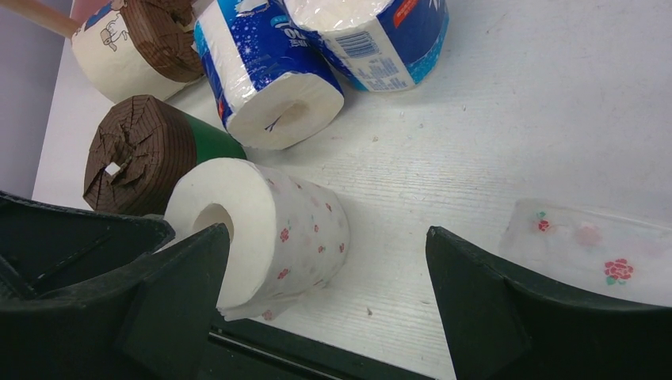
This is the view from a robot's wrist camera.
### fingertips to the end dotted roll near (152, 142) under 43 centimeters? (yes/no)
Yes

